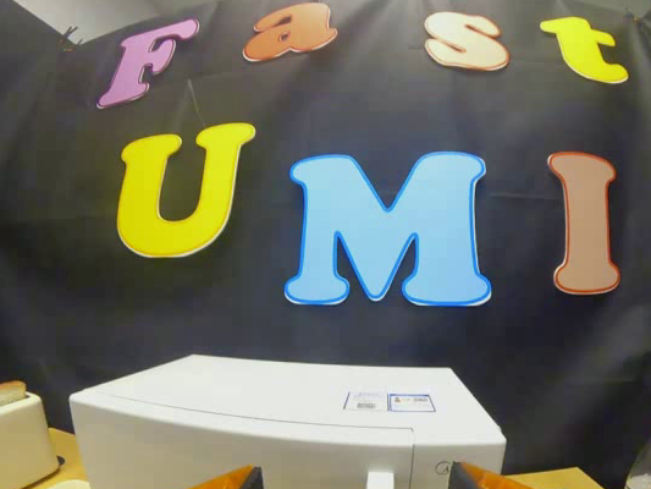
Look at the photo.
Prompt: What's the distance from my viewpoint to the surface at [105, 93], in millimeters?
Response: 889 millimeters

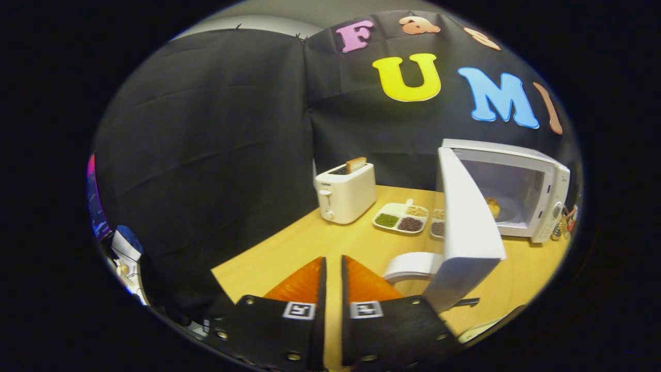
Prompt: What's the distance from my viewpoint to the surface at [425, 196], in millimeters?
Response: 605 millimeters

